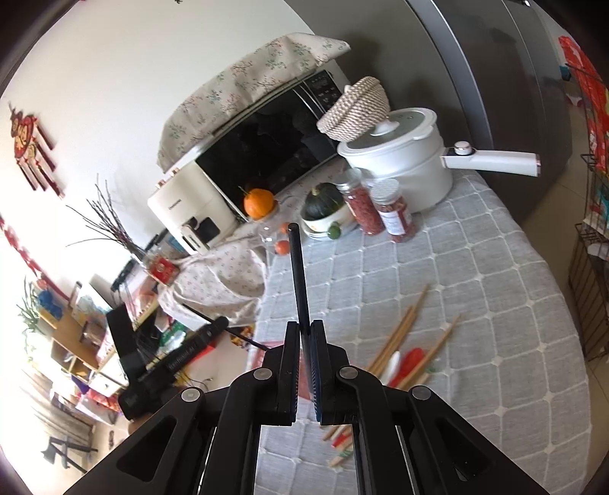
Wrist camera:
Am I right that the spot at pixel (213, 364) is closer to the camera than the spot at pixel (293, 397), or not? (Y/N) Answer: N
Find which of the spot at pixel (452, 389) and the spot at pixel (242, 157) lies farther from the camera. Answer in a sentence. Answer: As for the spot at pixel (452, 389) and the spot at pixel (242, 157), the farther away is the spot at pixel (242, 157).
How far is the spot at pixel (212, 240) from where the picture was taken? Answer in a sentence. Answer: The spot at pixel (212, 240) sits 731 millimeters from the camera.
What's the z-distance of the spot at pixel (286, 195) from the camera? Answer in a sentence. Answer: The estimated depth of the spot at pixel (286, 195) from the camera is 657 millimeters.
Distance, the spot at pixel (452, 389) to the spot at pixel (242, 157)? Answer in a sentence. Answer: From the spot at pixel (452, 389) to the spot at pixel (242, 157) it is 669 millimeters.
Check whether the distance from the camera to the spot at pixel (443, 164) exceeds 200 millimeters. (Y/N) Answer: Y
